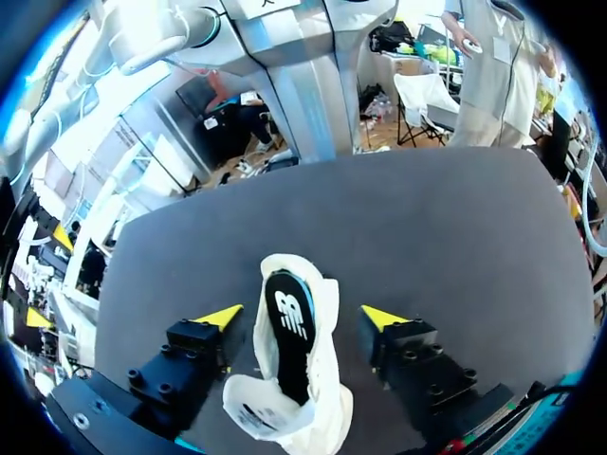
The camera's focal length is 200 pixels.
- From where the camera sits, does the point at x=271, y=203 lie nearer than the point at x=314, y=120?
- Yes
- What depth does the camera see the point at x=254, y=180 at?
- Roughly 479mm
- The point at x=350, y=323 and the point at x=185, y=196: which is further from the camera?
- The point at x=185, y=196
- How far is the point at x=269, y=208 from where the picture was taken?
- Roughly 415mm
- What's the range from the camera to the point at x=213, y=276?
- Roughly 365mm
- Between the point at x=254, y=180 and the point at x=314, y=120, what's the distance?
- Roughly 338mm
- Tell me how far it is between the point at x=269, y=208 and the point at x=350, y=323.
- Roughly 275mm
